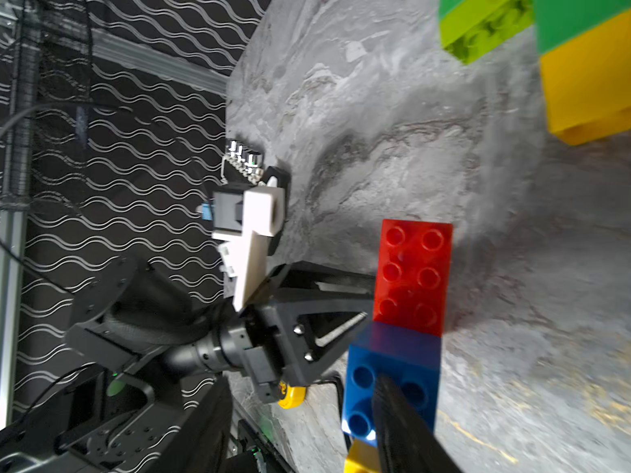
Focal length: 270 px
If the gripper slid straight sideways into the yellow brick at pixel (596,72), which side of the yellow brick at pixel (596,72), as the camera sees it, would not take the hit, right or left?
right

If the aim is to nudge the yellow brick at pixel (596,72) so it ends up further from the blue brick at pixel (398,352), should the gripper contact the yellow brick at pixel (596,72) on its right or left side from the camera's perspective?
left

